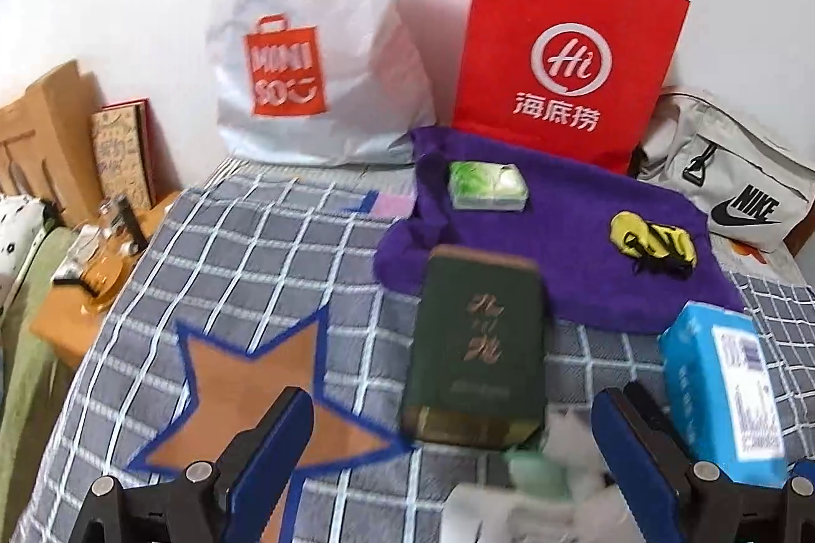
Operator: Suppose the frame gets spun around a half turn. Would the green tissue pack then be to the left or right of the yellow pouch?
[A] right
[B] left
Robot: [A] right
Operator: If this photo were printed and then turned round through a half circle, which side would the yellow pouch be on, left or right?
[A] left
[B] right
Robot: [A] left
